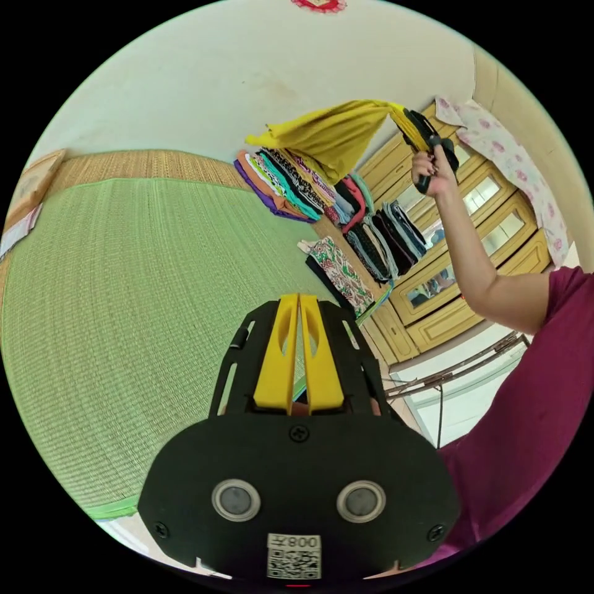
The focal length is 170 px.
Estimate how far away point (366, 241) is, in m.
1.28
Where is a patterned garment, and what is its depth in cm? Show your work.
Location: (331, 258)
Edges: (318, 242), (367, 309)
Size in the image = √((367 - 318)² + (309 - 242)²) = 83 px
Real size ≈ 42.2 cm
Depth = focal length × real size / size in the image = 170 × 42.2 / 83 = 86.4 cm
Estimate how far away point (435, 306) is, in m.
1.53
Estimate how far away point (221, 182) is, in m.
0.71
